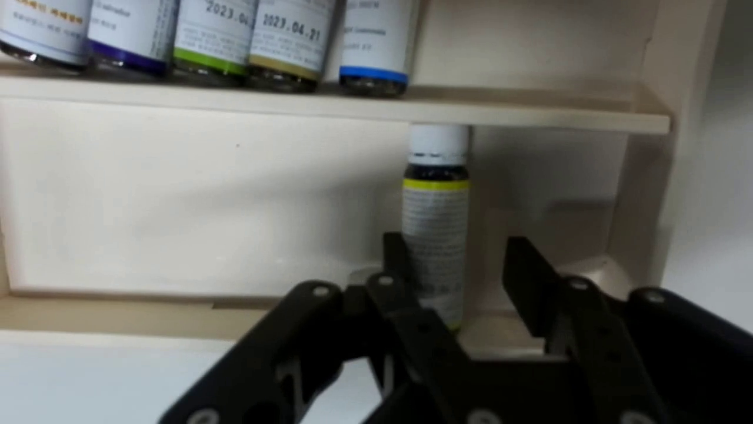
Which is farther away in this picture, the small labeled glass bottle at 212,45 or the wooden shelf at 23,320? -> The wooden shelf
